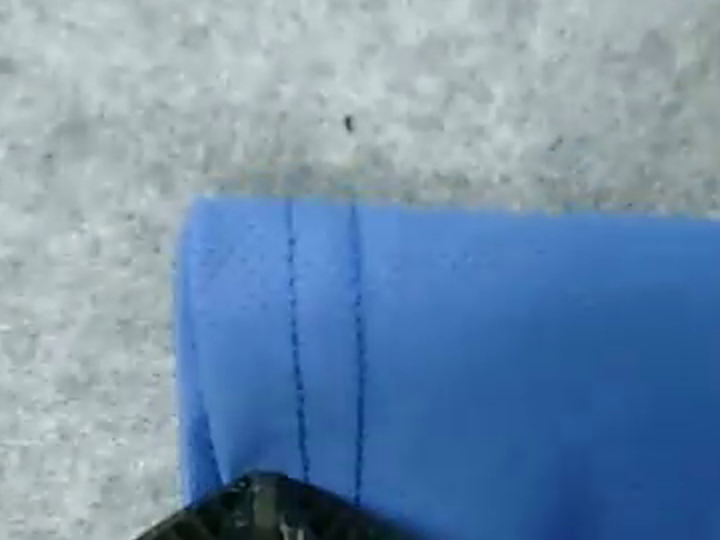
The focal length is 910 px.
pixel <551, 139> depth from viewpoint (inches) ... 4.5
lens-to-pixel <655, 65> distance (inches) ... 4.5
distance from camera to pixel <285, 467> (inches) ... 4.6
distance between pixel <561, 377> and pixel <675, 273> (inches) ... 0.7
